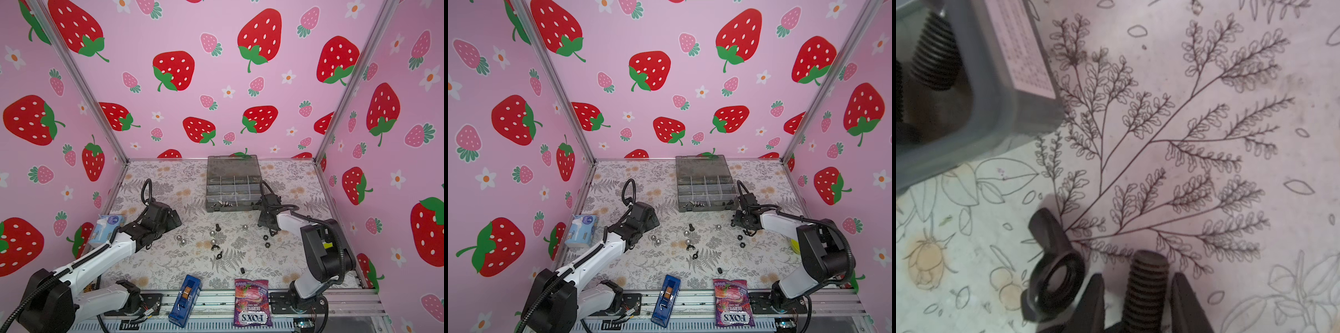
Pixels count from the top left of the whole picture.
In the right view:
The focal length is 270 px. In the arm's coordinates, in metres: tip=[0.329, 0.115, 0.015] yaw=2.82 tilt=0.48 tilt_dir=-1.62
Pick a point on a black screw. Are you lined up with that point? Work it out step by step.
Black screw: at (1143, 312)
Where the gripper would land: (1136, 291)
Offset right in the picture ~ 0.003 m
Offset up in the picture ~ -0.003 m
Picture right, in the arm's axes = (cos(yaw), sin(yaw)) = (cos(2.82), sin(2.82)) = (-0.949, 0.316)
Picture up, in the arm's axes = (-sin(yaw), cos(yaw)) = (-0.316, -0.949)
Move = offset right * picture right + offset up * picture up = 0.003 * (-0.949, 0.316) + (-0.003) * (-0.316, -0.949) = (-0.002, 0.004) m
New position = tip + move = (0.329, 0.115) + (-0.002, 0.004) = (0.327, 0.119) m
Distance to move = sqrt((-0.002)**2 + 0.004**2) = 0.004 m
Lined up (within 0.02 m)? 0.004 < 0.02, so yes
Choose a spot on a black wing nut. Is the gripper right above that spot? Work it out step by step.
Black wing nut: at (1052, 277)
Where the gripper would land: (1136, 291)
Offset right in the picture ~ -0.028 m
Offset up in the picture ~ 0.007 m
Picture right, in the arm's axes = (cos(yaw), sin(yaw)) = (cos(2.82), sin(2.82)) = (-0.949, 0.316)
Picture up, in the arm's axes = (-sin(yaw), cos(yaw)) = (-0.316, -0.949)
Move = offset right * picture right + offset up * picture up = -0.028 * (-0.949, 0.316) + 0.007 * (-0.316, -0.949) = (0.024, -0.015) m
New position = tip + move = (0.329, 0.115) + (0.024, -0.015) = (0.353, 0.100) m
Distance to move = sqrt(0.024**2 + (-0.015)**2) = 0.028 m
Lined up (within 0.02 m)? 0.028 >= 0.02, so no
